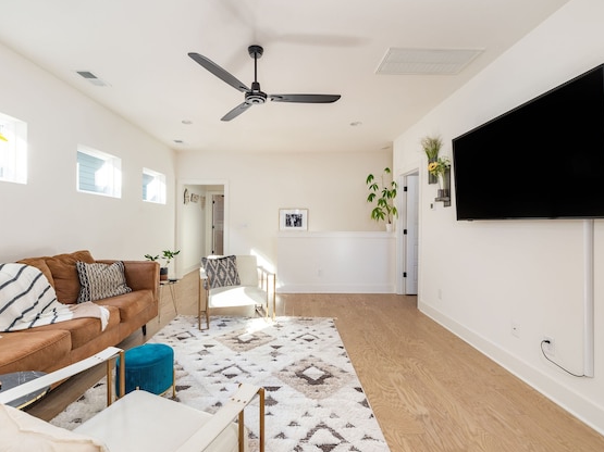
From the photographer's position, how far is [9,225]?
107 inches

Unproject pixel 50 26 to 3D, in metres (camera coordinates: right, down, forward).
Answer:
(-1.88, -1.49, 2.35)

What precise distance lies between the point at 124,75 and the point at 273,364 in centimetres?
309

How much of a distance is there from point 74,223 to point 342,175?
4.59 metres

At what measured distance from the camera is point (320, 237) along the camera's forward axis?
5482 mm

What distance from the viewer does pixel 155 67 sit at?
2.97 metres

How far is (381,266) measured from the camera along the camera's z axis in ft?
18.0

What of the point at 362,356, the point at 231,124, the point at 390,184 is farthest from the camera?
the point at 390,184

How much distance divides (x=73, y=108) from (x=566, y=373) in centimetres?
498

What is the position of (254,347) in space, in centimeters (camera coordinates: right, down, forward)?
(-46, 117, 309)

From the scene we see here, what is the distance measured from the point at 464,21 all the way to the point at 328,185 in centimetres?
427

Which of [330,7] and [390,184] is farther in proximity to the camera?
[390,184]

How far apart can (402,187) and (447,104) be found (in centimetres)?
179

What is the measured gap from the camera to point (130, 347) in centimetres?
303

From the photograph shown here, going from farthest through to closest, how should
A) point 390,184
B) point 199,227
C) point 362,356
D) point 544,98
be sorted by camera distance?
1. point 199,227
2. point 390,184
3. point 362,356
4. point 544,98

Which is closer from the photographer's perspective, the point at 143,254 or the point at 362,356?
the point at 362,356

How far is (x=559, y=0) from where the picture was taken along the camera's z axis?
2.14 meters

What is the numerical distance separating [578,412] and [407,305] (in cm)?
265

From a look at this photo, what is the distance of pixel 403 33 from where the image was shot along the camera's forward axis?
248cm

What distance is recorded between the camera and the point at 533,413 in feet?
6.93

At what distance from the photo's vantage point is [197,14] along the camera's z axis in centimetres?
223

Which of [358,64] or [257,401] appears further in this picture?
[358,64]

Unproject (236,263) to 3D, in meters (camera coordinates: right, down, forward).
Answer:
(-0.85, 0.49, 4.17)
